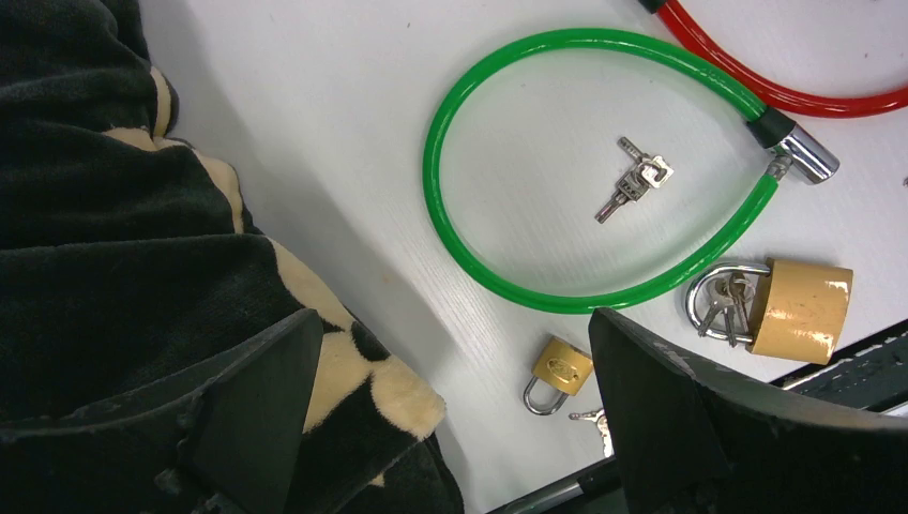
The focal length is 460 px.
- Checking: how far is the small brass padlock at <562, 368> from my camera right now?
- Around 13 inches.
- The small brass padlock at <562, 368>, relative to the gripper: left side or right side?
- Should be right.
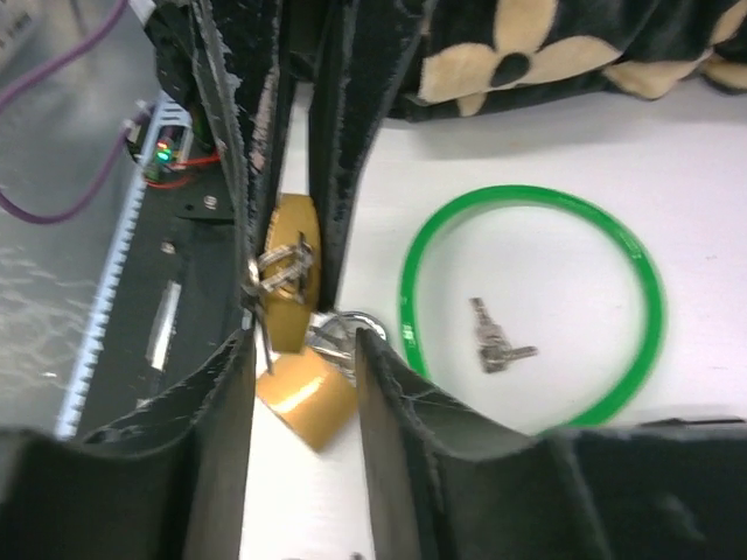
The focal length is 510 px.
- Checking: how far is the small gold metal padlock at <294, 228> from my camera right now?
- Around 5 inches.
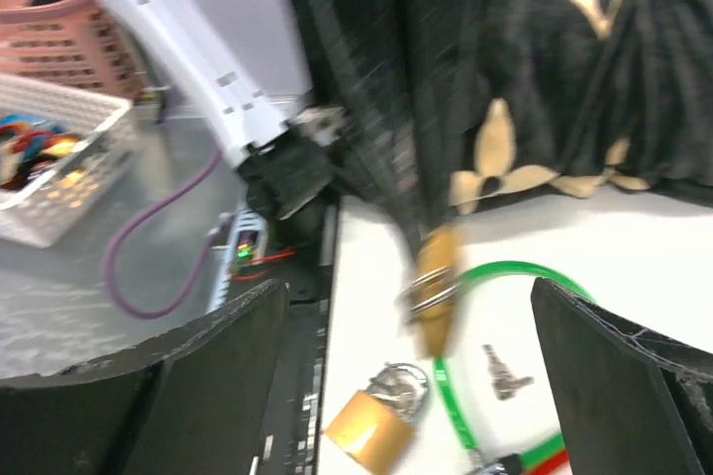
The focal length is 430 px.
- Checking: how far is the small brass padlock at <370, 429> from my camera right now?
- Around 15 inches.
